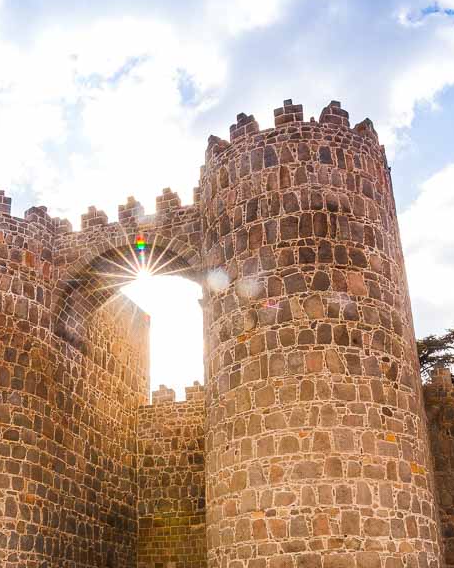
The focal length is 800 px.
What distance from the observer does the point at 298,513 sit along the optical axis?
15.6m

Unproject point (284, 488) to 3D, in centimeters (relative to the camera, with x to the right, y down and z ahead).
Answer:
(113, 410, 1593)

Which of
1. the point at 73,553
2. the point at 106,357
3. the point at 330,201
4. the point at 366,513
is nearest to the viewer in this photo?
the point at 366,513

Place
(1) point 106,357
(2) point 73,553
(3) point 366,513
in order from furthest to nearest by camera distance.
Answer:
1. (1) point 106,357
2. (2) point 73,553
3. (3) point 366,513

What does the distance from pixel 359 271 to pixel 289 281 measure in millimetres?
1560

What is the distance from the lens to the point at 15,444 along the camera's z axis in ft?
65.9

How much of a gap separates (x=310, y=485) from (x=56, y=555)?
8620mm

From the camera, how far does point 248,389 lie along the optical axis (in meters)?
17.1

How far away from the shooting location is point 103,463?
79.9ft

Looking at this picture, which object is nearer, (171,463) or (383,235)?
(383,235)

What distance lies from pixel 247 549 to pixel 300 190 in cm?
795

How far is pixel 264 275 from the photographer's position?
17.9m

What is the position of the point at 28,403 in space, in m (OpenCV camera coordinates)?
(-5.27, 3.18, 20.79)

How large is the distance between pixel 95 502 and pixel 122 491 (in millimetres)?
1961

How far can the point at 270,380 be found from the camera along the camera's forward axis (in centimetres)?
1687

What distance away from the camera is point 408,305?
19.2m

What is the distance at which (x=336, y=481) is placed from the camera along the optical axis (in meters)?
15.7

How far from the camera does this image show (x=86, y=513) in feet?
74.8

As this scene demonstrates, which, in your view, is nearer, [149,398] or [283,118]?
[283,118]

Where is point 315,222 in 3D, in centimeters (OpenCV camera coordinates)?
(193, -133, 1806)

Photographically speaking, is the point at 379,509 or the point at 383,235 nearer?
the point at 379,509

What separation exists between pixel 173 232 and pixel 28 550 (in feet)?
30.7

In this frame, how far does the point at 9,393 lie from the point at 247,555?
26.2ft
